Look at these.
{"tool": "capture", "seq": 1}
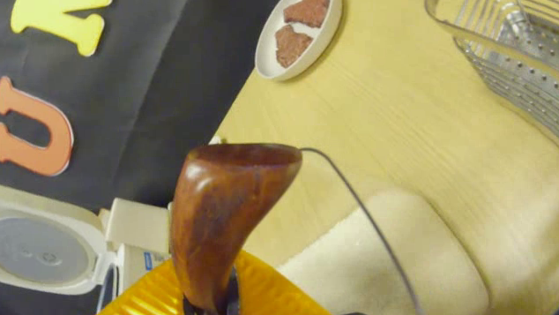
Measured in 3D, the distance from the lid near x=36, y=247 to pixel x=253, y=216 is 447 mm.
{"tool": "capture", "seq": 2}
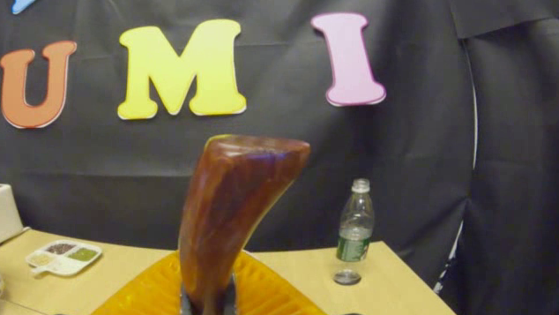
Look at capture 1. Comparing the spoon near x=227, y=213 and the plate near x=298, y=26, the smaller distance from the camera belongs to the spoon.
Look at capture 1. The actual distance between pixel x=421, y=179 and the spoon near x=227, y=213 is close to 187 mm.
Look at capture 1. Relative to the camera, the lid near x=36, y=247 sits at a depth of 299 mm.
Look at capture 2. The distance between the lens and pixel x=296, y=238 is 793 mm.
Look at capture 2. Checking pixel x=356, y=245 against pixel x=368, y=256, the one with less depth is pixel x=356, y=245.
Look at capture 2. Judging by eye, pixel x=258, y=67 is 726 mm from the camera.
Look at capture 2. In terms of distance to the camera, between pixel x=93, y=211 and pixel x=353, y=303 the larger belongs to pixel x=93, y=211.
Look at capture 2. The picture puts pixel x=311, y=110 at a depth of 747 mm.
